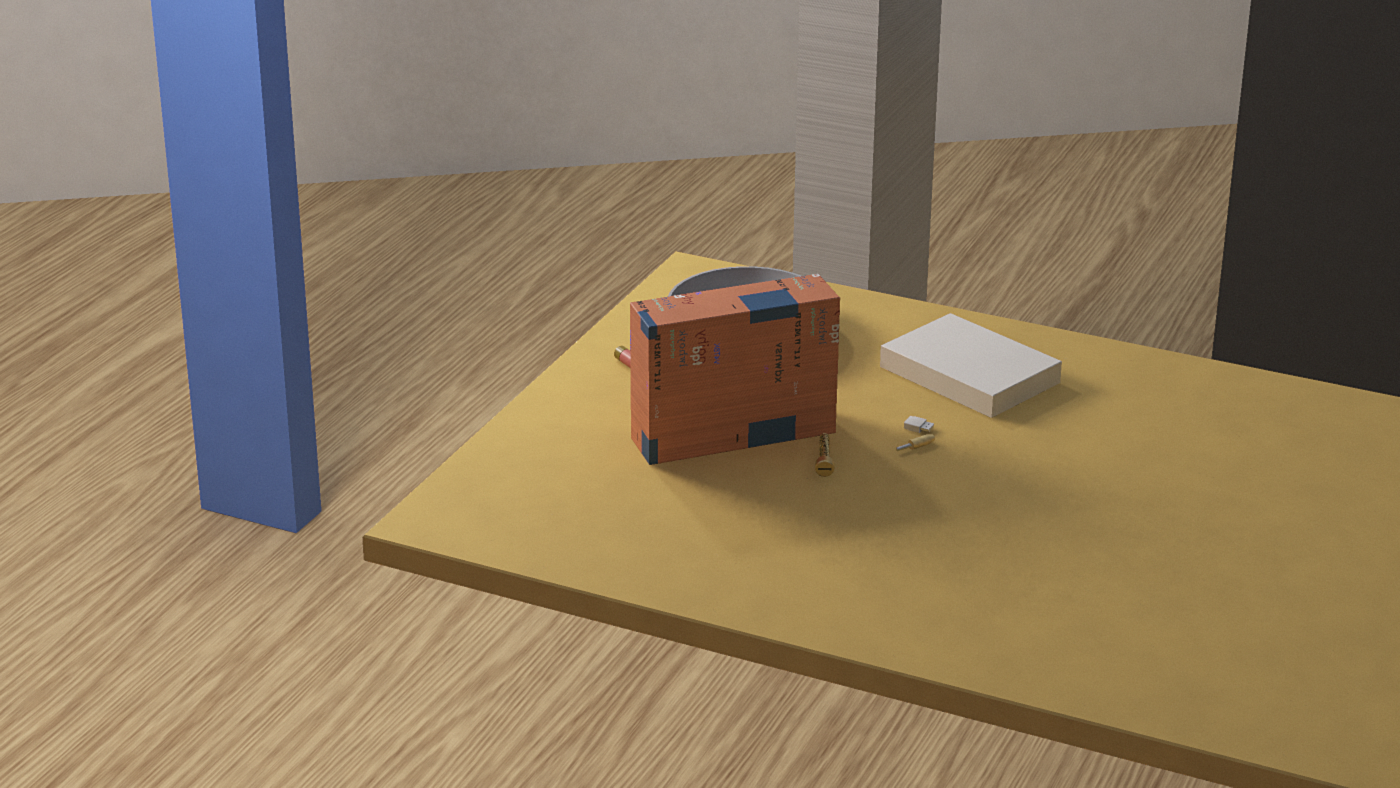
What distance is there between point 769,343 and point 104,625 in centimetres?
173.1

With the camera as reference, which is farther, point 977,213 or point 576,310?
point 977,213

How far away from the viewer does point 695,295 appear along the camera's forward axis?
260.4 centimetres

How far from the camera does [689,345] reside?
2.569m

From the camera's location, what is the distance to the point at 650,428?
2597 mm

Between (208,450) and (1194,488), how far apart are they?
6.780 ft

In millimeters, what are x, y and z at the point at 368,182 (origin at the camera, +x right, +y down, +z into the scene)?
(-687, -438, 5439)

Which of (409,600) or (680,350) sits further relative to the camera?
(409,600)

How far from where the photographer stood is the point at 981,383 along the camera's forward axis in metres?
2.716

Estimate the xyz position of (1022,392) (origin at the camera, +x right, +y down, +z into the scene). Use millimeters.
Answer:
(335, -2, 2730)

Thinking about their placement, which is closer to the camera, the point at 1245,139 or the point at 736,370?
the point at 736,370

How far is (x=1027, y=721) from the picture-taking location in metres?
2.262

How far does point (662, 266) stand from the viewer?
3.021 meters

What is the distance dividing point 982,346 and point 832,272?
4.383 ft

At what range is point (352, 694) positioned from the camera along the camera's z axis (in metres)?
3.819

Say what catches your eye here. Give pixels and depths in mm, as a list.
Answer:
- box [733,368]: 2598 mm
- plug [918,424]: 2677 mm

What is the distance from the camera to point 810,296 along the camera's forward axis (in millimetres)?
2604

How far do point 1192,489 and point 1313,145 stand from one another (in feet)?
4.669
